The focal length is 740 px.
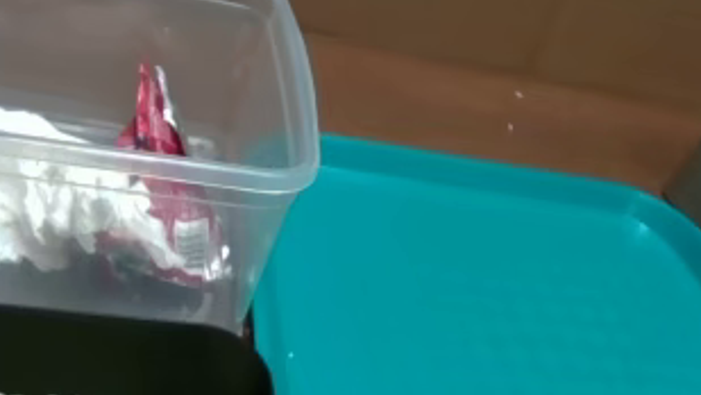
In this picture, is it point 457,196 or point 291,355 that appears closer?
point 291,355

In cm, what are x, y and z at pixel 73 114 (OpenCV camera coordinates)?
(-15.4, -4.6, 40.1)

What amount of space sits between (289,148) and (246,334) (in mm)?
90

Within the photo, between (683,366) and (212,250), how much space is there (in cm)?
27.1

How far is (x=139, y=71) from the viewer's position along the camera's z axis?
0.392 m

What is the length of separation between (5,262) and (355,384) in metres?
0.151

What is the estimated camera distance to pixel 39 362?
0.253 metres

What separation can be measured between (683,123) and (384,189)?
380 mm

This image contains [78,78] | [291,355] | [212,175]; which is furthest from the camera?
[78,78]

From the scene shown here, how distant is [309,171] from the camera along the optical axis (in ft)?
0.821

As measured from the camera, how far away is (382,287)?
374 mm

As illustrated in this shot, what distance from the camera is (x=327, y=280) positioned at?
0.367 meters

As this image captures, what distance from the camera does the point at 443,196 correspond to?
459 mm

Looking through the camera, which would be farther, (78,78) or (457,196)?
(457,196)

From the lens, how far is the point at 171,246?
0.250 m

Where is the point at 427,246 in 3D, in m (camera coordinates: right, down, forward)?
(0.042, 0.028, 0.413)

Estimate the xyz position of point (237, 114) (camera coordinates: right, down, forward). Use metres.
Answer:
(-0.062, -0.044, 0.399)

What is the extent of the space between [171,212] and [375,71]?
37.5 centimetres

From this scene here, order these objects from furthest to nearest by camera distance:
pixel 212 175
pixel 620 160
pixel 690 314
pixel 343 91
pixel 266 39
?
1. pixel 620 160
2. pixel 343 91
3. pixel 690 314
4. pixel 266 39
5. pixel 212 175

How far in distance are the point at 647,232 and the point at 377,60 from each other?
0.811 ft

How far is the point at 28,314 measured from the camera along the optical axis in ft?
0.802

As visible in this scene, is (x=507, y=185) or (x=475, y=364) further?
(x=507, y=185)

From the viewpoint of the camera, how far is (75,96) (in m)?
0.397
